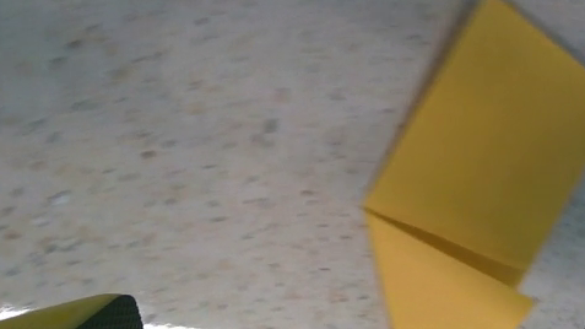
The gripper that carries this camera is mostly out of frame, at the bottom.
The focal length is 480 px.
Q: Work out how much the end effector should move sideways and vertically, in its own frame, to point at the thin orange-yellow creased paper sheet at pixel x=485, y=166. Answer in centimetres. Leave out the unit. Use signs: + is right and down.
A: (5.4, 3.3)
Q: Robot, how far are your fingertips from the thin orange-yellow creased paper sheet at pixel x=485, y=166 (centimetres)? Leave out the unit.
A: 13.6
